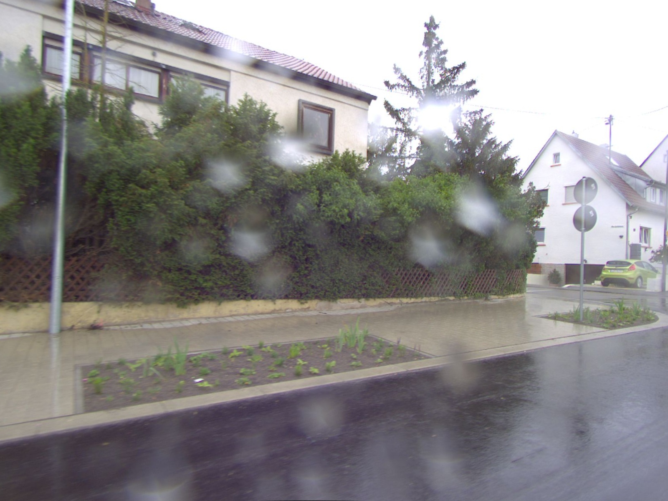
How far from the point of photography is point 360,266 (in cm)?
1012

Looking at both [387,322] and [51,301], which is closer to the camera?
[51,301]

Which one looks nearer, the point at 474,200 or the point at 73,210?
the point at 73,210

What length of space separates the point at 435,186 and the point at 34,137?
9394 millimetres

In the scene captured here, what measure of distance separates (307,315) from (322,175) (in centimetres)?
309

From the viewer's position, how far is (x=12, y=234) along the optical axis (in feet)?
21.0

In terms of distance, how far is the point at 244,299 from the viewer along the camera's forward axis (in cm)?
880

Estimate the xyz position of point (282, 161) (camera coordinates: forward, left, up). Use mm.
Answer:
(8733, 1099, 1821)

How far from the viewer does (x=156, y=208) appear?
6994 millimetres

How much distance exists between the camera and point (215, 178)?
26.1 ft

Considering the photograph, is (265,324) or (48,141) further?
(265,324)

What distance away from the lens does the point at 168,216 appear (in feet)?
23.2

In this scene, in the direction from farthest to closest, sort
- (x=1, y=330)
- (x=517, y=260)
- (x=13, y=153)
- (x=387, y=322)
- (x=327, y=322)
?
(x=517, y=260), (x=387, y=322), (x=327, y=322), (x=1, y=330), (x=13, y=153)

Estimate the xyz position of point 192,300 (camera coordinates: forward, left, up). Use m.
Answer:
(8.14, 2.86, -0.97)

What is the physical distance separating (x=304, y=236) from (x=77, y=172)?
4.45m

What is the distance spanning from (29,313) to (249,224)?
4.04 metres

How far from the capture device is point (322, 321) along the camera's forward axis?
31.9 feet

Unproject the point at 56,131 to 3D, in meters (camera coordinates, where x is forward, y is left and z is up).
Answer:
(6.63, 4.61, 1.90)

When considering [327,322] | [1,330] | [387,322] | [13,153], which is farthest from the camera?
[387,322]

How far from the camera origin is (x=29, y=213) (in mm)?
7056

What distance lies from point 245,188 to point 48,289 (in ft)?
12.3

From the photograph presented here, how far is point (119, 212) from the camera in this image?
6.74 meters

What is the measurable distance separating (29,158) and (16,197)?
2.42ft
